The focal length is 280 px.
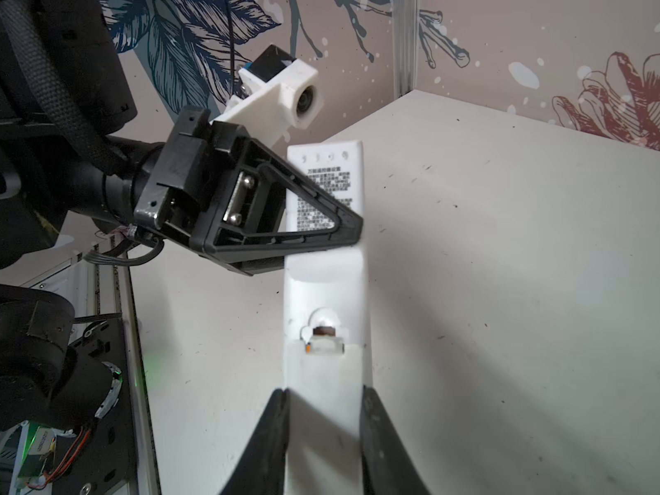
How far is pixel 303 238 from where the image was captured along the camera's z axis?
151mm

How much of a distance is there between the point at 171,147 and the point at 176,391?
0.895ft

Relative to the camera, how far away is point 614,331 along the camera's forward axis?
10.28 inches

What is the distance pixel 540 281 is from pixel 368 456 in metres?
0.317

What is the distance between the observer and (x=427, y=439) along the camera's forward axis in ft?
0.771

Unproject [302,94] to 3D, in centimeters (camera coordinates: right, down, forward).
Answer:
(-2.0, -10.1, 19.4)

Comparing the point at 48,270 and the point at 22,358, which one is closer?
the point at 22,358

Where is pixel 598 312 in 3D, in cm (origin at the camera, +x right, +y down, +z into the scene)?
(25.8, 5.8, 27.4)

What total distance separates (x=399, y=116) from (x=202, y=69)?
395mm

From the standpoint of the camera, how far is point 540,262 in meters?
0.319

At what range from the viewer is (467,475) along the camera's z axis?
0.216 meters

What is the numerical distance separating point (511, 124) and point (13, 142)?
626mm

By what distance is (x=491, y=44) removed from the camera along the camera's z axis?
0.531 meters

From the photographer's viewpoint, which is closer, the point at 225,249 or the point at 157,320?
the point at 225,249

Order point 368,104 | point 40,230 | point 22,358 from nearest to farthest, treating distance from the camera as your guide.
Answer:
point 40,230, point 22,358, point 368,104

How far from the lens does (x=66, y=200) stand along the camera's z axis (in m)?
0.170

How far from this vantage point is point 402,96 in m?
0.661

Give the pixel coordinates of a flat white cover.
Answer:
(324, 376)
